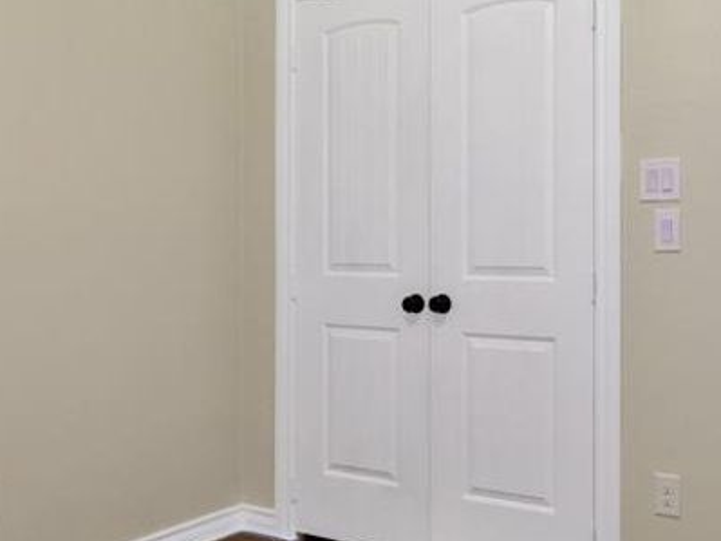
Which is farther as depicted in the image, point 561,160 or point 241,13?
point 241,13

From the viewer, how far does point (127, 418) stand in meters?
3.32

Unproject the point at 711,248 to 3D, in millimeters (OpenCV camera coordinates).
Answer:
(1025, -62, 2445)

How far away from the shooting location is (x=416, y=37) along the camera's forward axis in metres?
3.11

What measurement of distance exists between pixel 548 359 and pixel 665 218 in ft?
2.01

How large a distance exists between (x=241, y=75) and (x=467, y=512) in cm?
192

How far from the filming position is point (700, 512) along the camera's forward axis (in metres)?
2.49

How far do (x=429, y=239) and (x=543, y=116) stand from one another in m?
0.60

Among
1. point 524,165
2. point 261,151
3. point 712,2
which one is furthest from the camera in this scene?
point 261,151

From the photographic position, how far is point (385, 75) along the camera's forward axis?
10.5 ft

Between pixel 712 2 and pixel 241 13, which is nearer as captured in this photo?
pixel 712 2

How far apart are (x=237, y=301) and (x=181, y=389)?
415mm

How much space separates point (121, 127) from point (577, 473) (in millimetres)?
1957

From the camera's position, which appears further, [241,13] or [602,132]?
[241,13]

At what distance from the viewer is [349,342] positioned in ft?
11.0

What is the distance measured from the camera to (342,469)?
3.39 meters

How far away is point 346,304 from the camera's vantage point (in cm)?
337

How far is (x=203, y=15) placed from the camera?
11.6 ft

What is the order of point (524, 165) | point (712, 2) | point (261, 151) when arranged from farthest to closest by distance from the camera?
point (261, 151)
point (524, 165)
point (712, 2)

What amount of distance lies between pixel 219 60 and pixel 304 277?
3.00 ft

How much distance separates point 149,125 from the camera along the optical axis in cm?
337

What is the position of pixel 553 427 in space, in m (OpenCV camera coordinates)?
(0.63, 0.51, 2.82)

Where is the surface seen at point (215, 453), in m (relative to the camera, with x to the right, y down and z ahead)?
(-0.53, 0.70, 3.61)
